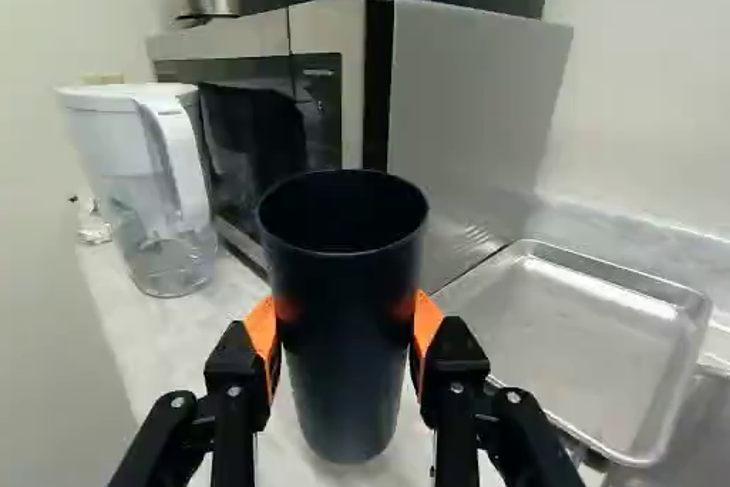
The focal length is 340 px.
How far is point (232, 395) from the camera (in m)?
0.121
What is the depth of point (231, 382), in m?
0.123
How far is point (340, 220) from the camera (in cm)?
18.2
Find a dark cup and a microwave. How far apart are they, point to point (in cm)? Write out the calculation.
Dark cup: pixel (343, 231), depth: about 18.4 cm
Microwave: pixel (431, 93), depth: about 27.8 cm
Difference in the image plane: about 13.9 cm
Depth difference = 27.8 - 18.4 = 9.4 cm
Total distance = sqrt(difference in the image plane^2 + depth difference^2) = sqrt(13.9^2 + 9.4^2) = 16.8 cm
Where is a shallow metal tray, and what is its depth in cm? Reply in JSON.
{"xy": [599, 338], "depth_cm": 37.9}
